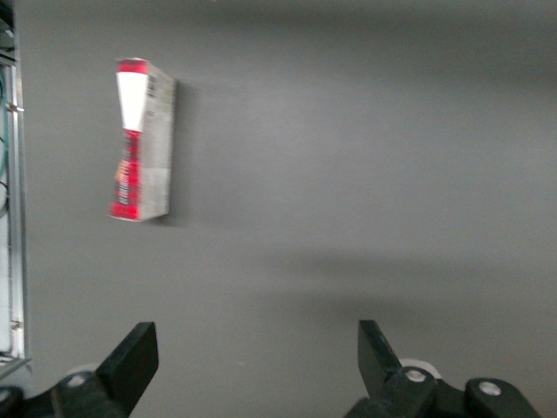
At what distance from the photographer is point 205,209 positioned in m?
0.556

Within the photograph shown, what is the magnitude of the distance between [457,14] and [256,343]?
1.913 feet

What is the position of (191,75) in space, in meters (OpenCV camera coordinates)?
(-0.136, -0.207, 0.537)

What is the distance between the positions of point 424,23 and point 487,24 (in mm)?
86

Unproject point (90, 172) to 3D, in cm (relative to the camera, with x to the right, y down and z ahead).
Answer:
(-31.3, -6.0, 57.1)

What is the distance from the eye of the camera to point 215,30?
526 millimetres

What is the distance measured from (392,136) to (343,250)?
0.619 feet

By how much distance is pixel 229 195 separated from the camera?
550mm

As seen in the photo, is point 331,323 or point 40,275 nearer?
point 331,323

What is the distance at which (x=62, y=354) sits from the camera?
2.007 feet

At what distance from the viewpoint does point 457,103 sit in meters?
0.500

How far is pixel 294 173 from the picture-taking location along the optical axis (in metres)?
0.535

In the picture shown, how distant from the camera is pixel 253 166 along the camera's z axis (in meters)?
0.541

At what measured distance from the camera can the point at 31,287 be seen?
0.604m

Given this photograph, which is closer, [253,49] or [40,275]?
[253,49]

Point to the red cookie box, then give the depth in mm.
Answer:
[140, 143], 456 mm

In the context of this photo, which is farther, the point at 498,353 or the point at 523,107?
the point at 498,353

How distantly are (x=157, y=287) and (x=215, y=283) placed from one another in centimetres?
10.1
